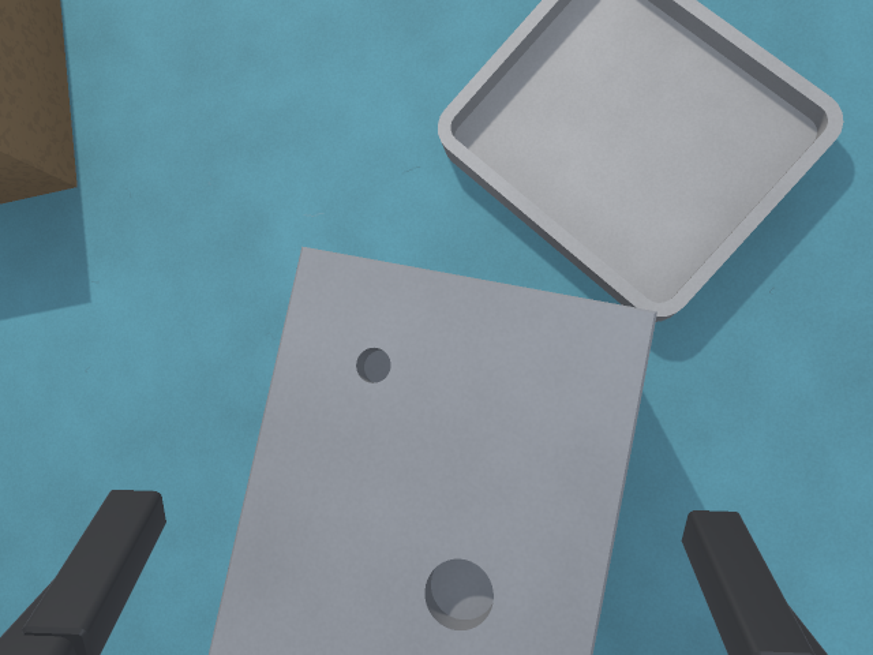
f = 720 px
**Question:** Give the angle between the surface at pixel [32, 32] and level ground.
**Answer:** 90°

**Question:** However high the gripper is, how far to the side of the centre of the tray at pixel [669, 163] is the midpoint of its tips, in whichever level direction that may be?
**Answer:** 104 mm

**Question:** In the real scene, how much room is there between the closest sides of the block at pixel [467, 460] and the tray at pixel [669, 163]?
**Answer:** 10 mm

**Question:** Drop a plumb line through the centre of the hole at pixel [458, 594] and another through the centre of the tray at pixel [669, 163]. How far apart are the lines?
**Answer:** 119 mm

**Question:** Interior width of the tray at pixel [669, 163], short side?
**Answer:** 68 mm

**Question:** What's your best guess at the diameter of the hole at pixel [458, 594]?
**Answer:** 13 mm

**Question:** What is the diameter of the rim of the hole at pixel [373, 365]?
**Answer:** 7 mm

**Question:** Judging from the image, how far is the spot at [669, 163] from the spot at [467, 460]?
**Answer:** 118 mm

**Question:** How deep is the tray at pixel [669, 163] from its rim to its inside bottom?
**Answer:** 8 mm

